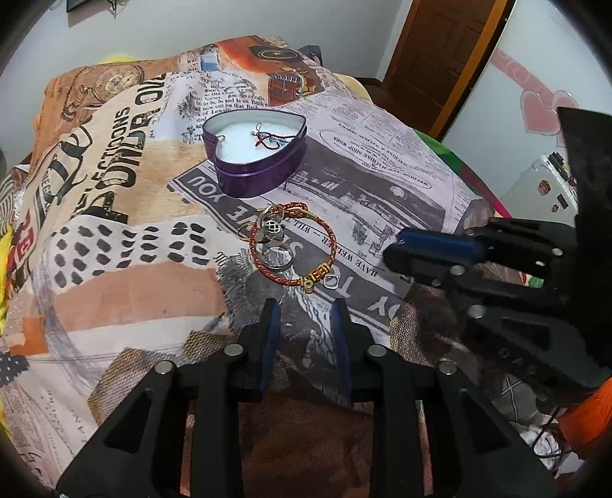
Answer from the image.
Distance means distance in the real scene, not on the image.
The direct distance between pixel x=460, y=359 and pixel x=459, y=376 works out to 80mm.
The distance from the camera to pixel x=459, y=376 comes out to 56mm.
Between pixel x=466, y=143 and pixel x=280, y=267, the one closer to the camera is pixel x=280, y=267.
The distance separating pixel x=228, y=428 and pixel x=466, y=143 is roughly 1305mm.
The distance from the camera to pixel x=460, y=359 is 113mm.
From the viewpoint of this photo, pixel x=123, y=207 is 133mm away.
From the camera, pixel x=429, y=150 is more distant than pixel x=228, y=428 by 234mm.
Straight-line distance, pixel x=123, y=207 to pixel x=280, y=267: 126mm.
